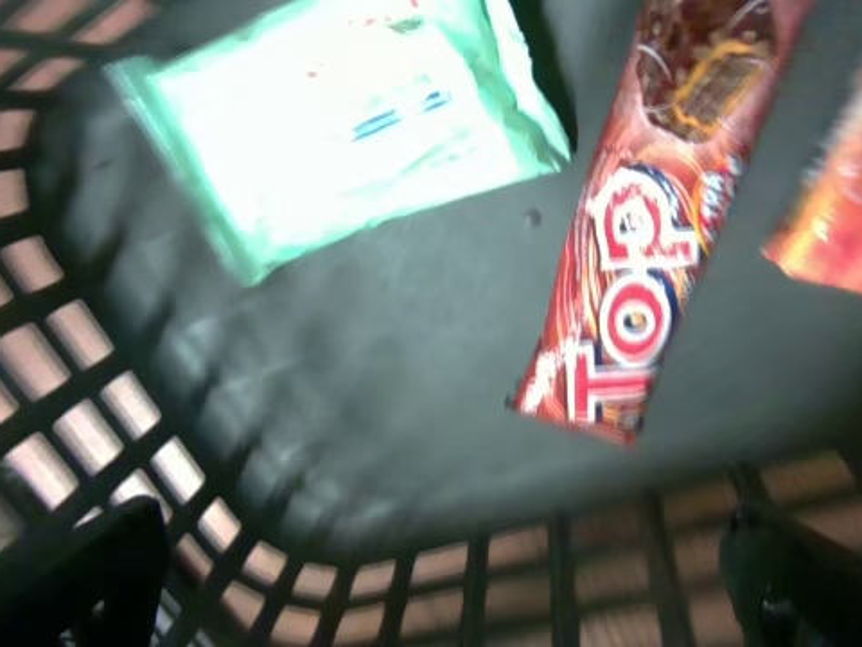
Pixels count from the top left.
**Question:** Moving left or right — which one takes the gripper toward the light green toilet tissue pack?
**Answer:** left

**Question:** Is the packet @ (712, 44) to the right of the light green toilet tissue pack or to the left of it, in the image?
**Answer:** right

